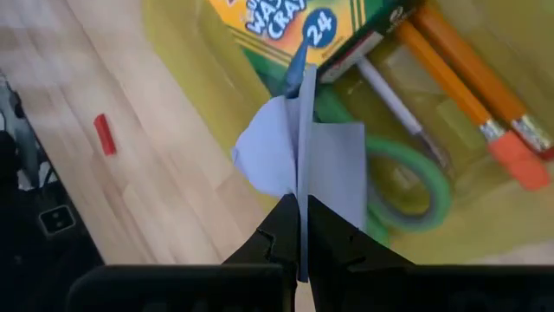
How far is the point at <541, 115> from where the picture was taken, in m? Number only.
0.102
Of the point at <497, 110> and the point at <187, 261>, which sits deeper in the scene?
point at <187, 261>
Tell me the distance from the camera to the point at <151, 160>. (in m) Number only.
0.299
Is the point at <451, 198> located more distant from the camera compared to the point at <86, 85>? Yes or no?
No.
If you measured straight from the point at <187, 261> to the point at <541, 115> with a ruler, what would you get, in m? Number only.
0.307
Give me the range from the camera to the point at <257, 162>. (in m) Number only.
0.116
